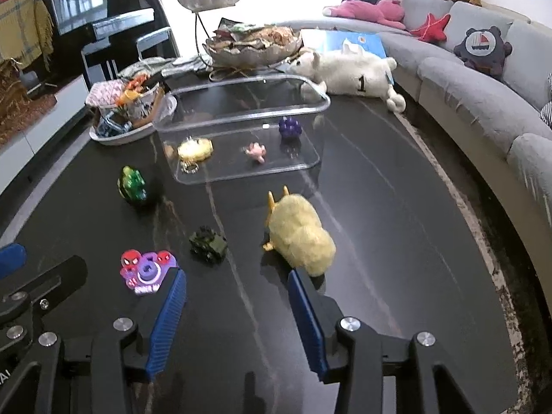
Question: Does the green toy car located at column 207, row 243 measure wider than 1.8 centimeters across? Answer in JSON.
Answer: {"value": true}

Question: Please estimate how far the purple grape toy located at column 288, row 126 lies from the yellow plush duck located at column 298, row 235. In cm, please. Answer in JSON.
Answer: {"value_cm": 15.5}

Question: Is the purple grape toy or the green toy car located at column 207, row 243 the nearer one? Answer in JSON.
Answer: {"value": "green toy car"}

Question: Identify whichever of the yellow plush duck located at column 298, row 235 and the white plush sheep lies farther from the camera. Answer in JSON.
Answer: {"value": "white plush sheep"}

